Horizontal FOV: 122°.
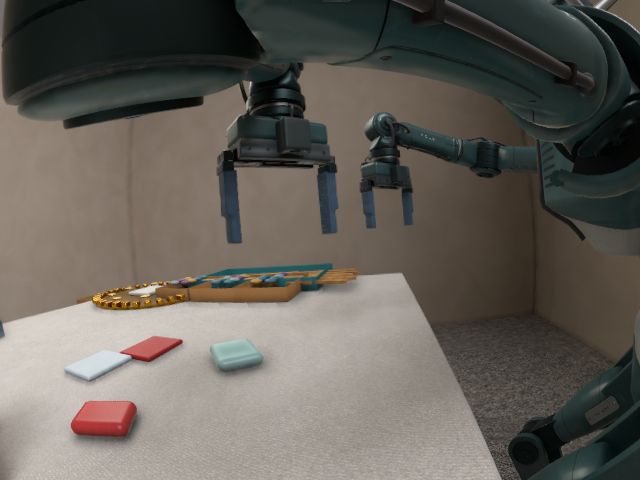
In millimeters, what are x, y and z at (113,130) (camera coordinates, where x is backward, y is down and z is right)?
(-2883, -1331, -2510)

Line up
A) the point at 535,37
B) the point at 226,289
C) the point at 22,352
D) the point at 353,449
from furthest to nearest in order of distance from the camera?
the point at 226,289
the point at 22,352
the point at 353,449
the point at 535,37

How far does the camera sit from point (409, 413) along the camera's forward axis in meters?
0.325

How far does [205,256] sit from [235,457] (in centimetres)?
298.3

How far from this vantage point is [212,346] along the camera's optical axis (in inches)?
21.77

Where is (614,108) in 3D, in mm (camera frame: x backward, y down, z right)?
(-117, -88, 197)

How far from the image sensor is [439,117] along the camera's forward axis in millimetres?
2523

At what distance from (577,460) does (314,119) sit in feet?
9.668

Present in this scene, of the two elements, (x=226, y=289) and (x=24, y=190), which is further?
(x=24, y=190)

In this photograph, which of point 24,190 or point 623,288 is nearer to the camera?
point 623,288

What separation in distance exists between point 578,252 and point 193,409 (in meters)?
2.525

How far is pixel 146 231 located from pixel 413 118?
317.9 centimetres

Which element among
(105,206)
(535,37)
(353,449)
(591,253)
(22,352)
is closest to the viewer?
(535,37)

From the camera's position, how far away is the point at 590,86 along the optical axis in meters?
0.089

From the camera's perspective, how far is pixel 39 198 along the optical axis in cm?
192.2

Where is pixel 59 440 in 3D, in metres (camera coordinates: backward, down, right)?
(-0.219, 0.259, -0.336)

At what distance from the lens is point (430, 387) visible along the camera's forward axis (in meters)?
0.380

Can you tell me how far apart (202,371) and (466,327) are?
8.391ft

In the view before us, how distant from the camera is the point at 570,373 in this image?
1.259 metres

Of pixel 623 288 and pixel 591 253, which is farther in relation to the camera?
pixel 591 253

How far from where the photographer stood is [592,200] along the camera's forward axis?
238mm

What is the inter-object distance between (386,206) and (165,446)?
258.1cm

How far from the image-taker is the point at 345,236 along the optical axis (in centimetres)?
274.3
